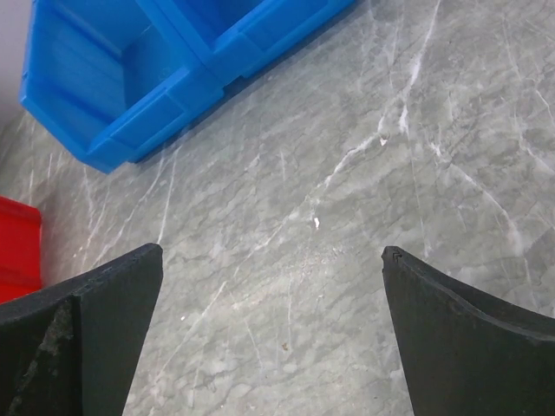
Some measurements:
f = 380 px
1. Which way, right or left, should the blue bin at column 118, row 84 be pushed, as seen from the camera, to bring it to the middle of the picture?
right
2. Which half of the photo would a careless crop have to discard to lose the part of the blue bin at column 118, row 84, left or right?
left
